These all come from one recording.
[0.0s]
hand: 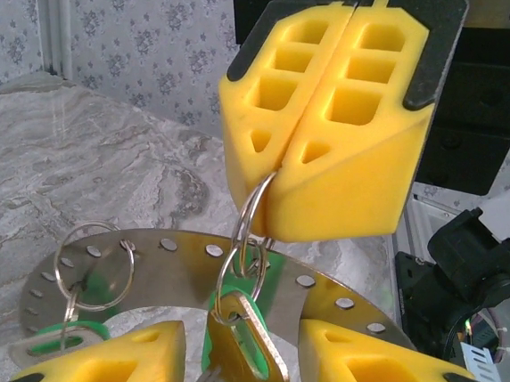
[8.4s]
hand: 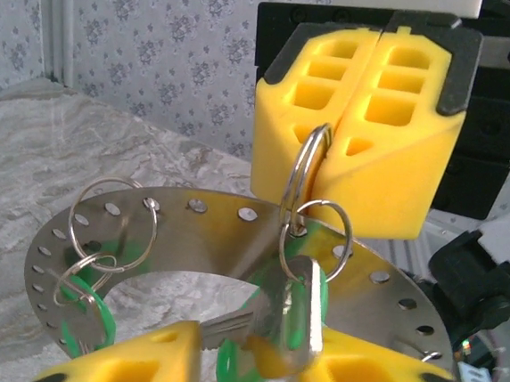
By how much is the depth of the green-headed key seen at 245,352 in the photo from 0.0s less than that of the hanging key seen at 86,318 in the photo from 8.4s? 3.8 centimetres
